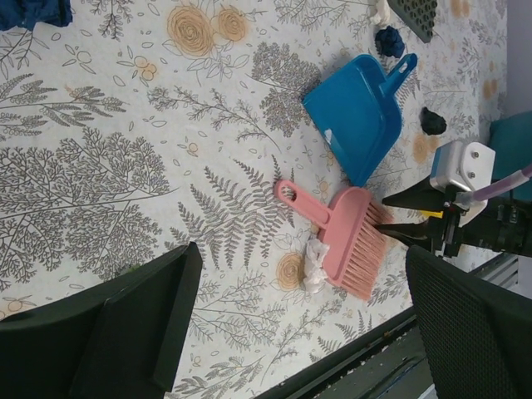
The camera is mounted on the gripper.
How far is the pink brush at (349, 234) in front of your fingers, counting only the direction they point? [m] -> 0.164 m
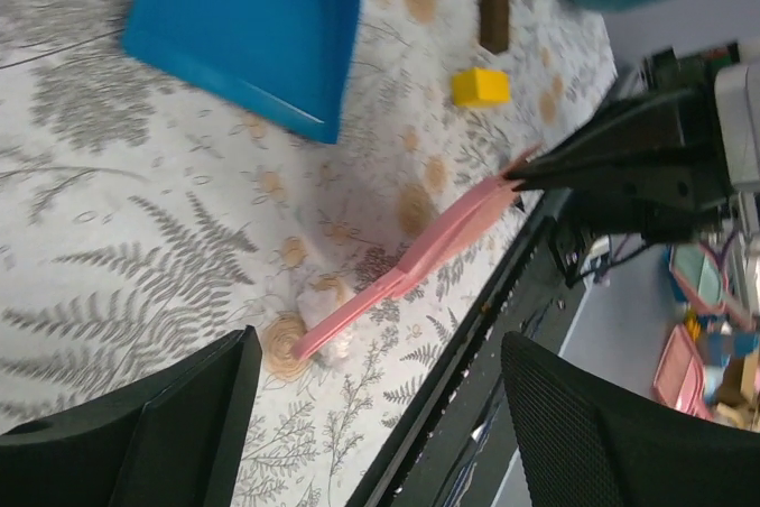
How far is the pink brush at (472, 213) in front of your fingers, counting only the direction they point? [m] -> 0.117 m
